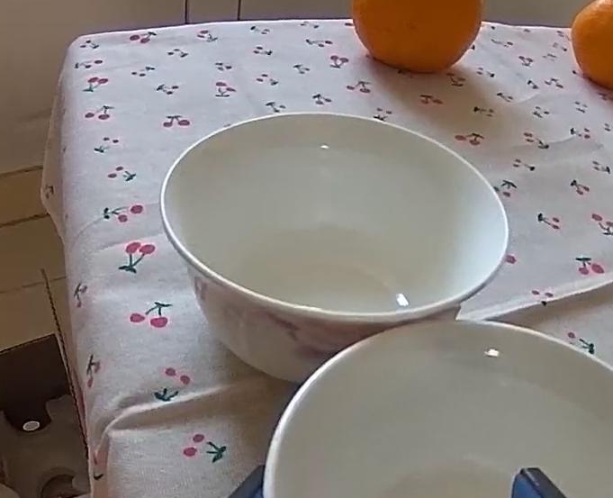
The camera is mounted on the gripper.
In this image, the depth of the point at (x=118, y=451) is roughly 7.7 inches.
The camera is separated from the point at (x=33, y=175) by 42.3 inches.
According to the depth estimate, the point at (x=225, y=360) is 8.9 inches from the camera.
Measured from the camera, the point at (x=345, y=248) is 10.3 inches away.
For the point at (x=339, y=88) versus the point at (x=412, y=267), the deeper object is the point at (x=339, y=88).
